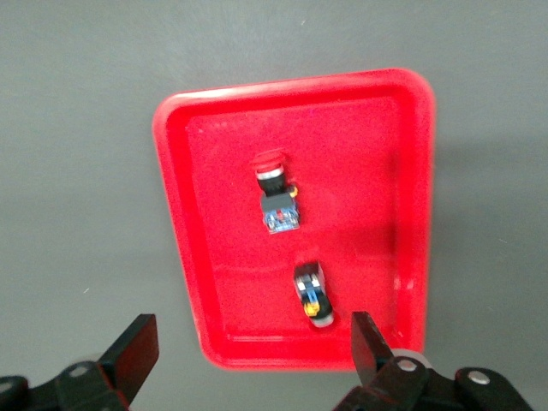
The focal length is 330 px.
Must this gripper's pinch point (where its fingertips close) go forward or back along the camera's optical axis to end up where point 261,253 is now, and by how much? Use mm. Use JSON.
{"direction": "forward", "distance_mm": 218}

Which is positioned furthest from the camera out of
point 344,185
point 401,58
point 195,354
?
point 195,354

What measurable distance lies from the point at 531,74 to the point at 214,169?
311mm

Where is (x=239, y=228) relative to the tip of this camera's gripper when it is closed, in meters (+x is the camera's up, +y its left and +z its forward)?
(0.041, 0.032, 0.211)

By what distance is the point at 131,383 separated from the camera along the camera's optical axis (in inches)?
4.87

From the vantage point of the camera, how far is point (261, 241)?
0.378 m

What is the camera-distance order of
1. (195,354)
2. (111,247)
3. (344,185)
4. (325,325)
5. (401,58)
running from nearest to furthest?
(401,58)
(344,185)
(325,325)
(111,247)
(195,354)

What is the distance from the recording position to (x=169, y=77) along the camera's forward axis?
1.081ft

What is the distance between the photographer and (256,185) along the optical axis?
356 millimetres

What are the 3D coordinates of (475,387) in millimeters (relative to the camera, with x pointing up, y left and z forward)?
(-50, -56, 93)

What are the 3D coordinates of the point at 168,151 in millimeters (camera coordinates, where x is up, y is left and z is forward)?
(57, 107, 328)

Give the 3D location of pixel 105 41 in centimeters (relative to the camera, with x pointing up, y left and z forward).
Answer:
(16.6, 16.9, 32.5)

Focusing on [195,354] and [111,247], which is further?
[195,354]

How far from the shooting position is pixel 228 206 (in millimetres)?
368

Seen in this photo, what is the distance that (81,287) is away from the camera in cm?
42.7

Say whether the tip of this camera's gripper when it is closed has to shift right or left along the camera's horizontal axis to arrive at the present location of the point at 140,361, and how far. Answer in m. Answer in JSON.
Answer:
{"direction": "left", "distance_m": 0.044}

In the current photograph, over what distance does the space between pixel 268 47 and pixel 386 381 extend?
0.298m

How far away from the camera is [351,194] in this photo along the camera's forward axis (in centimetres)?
34.8

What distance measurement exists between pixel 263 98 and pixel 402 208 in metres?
0.179

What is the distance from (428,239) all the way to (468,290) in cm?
8.0

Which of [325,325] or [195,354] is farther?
[195,354]

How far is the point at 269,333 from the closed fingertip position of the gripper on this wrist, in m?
0.271

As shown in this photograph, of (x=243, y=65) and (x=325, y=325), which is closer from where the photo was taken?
(x=243, y=65)

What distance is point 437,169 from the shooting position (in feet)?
1.089

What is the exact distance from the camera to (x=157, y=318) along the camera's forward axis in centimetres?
43.0

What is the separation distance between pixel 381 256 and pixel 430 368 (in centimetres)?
26.9

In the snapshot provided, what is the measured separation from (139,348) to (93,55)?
12.46 inches
